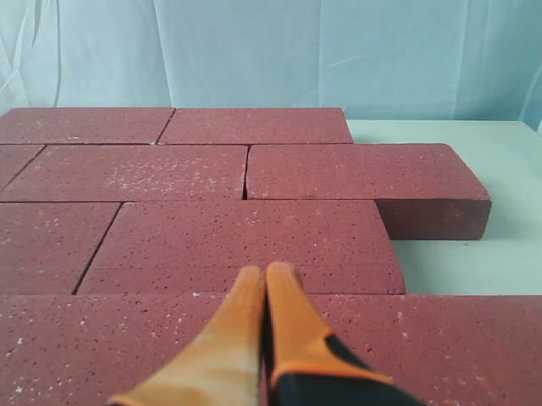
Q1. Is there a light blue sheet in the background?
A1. Yes, a light blue sheet hangs in the background.

Q2. I need to know which is nearer the camera, the surface at column 163, row 380 or the paved bricks at column 246, row 233.
A2. surface at column 163, row 380

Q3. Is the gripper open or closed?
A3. The gripper is closed.

Q4. Assess if the surface at column 124, row 90 is at a larger distance from the camera than the surface at column 147, row 134.
A4. yes

Q5. Is the surface at column 159, row 143 more distant from the camera than 90cm?
A5. no

Q6. Which is closer: the surface at column 86, row 268, the surface at column 240, row 112?
A6. surface at column 86, row 268

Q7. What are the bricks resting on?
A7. The bricks are on a pale green surface.

